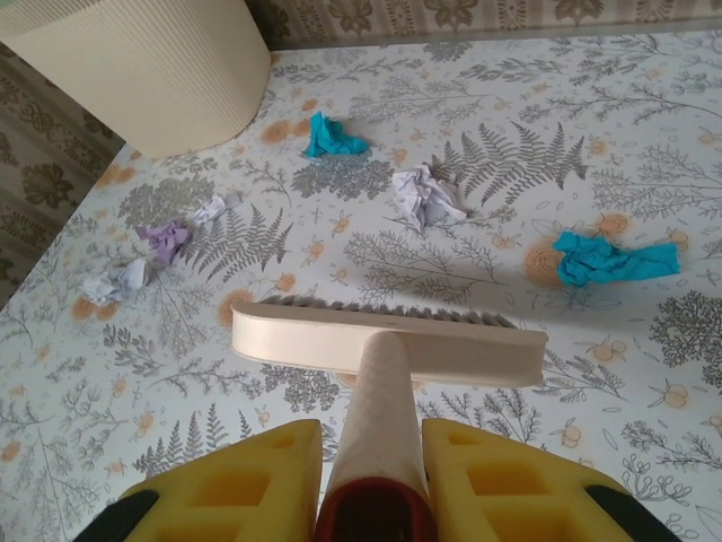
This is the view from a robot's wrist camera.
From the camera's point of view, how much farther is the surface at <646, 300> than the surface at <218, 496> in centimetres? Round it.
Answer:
around 24 cm
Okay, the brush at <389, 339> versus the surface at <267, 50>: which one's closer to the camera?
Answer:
the brush at <389, 339>
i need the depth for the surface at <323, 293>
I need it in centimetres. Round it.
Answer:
around 41 cm
